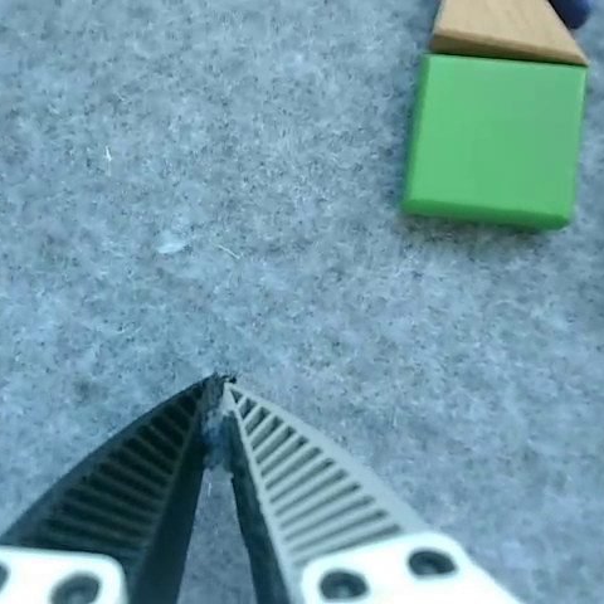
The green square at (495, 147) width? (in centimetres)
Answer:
Approximately 3.4 cm.
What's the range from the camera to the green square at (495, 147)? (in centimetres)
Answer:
12.1 cm.
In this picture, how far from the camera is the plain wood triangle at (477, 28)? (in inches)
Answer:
4.9 in.
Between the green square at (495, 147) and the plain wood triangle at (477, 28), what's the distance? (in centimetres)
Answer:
It comes to 2.7 cm.
